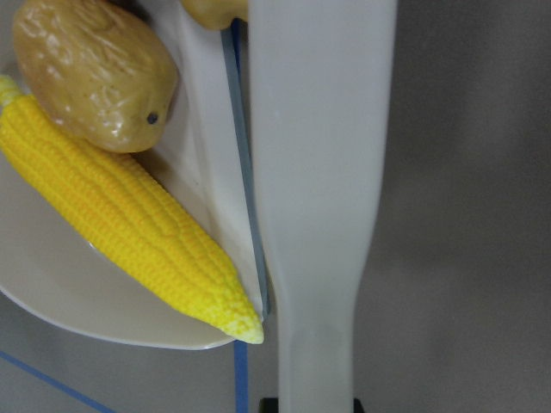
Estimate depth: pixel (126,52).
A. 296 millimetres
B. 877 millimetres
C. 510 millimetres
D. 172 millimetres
D
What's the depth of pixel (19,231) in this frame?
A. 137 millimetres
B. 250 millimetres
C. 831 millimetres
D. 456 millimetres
B
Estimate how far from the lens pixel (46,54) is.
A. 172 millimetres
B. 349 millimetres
A
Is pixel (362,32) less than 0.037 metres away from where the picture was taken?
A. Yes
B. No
B
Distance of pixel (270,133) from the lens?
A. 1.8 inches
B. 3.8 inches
B
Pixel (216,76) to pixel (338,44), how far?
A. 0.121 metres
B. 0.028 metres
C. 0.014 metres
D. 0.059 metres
A
